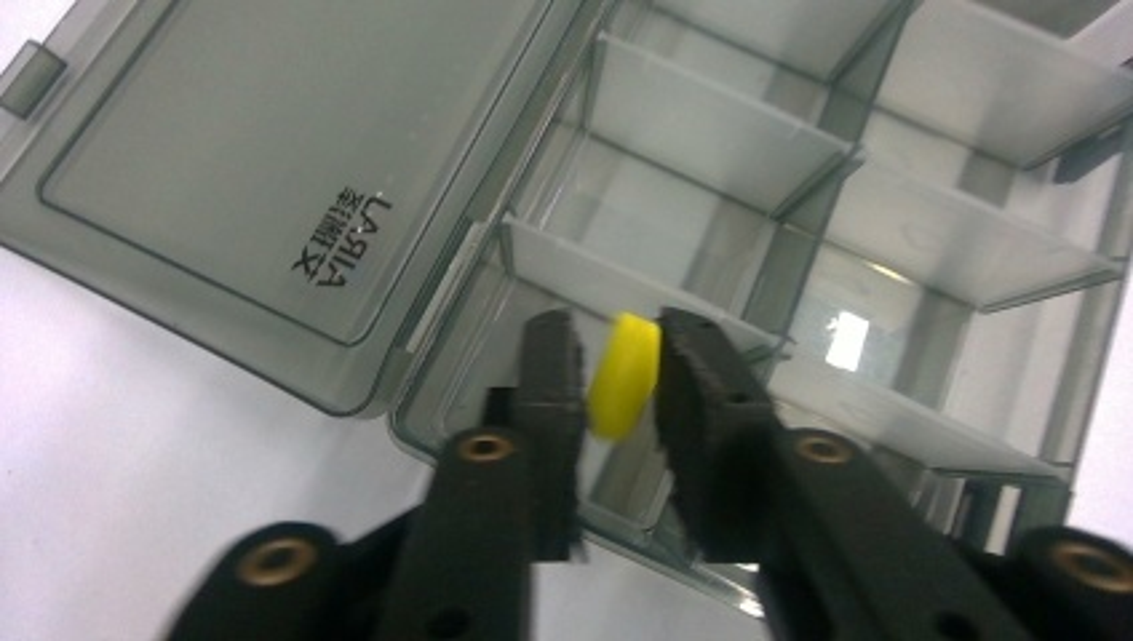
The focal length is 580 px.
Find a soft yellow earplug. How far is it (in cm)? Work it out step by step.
Location: (623, 383)
Edges: (603, 437), (646, 322)
Apparent size = sqrt((646 - 603)^2 + (437 - 322)^2) = 123 px
Physical size ≈ 1.9 cm
Depth = focal length * physical size / apparent size = 580 * 1.9 / 123 = 9.0 cm
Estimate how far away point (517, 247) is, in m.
0.135
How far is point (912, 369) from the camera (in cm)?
16.3
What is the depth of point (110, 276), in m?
0.155
